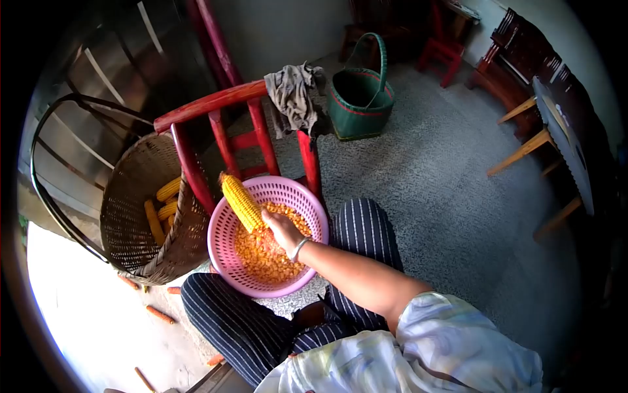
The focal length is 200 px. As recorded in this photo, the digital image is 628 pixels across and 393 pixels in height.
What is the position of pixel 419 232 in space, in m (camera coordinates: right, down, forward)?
(0.422, 0.189, 0.827)

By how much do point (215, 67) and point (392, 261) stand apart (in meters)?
0.90

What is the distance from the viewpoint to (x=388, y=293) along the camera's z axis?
0.27 meters

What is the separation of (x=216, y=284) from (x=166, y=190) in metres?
0.59

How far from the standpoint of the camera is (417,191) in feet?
2.95

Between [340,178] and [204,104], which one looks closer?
[204,104]

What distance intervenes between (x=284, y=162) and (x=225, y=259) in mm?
543

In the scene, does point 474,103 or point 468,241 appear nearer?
point 468,241

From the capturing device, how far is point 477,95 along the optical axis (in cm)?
140.3

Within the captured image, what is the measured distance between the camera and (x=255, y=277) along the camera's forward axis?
47.0cm

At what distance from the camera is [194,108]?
0.32 m

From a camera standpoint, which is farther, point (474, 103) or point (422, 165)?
point (474, 103)

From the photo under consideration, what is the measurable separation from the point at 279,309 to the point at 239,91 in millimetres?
740

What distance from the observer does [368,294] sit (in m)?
0.29

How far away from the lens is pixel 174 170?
0.67 m

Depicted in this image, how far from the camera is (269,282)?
0.46 meters

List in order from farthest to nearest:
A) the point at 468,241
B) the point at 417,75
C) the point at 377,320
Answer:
the point at 417,75 > the point at 468,241 > the point at 377,320

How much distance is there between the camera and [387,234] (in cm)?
36.1

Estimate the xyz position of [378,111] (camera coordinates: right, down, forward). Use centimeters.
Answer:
(21.0, -31.3, 73.3)

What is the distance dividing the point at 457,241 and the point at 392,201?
411mm

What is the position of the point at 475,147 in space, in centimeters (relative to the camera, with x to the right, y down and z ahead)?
(102.7, -29.6, 107.5)

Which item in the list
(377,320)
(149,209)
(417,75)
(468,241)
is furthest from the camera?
(417,75)

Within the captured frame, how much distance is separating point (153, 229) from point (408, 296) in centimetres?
94.0
